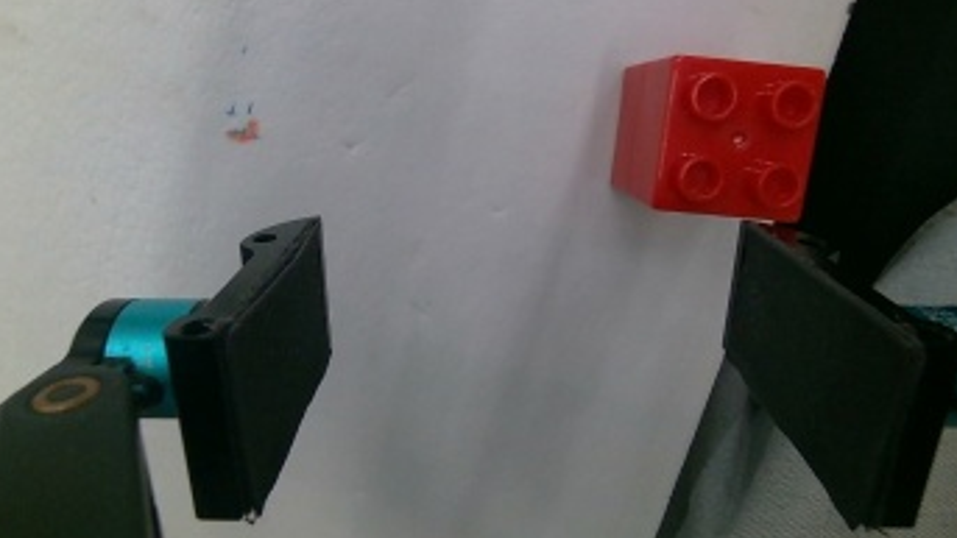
### Does the red brick at (721, 137) measure less than 0.06 m from side to side? Reply YES or NO.
YES.

### If you measured the red brick at (721, 137) with a tape, what would you get along its longest side in m?
Somewhere around 0.045 m.

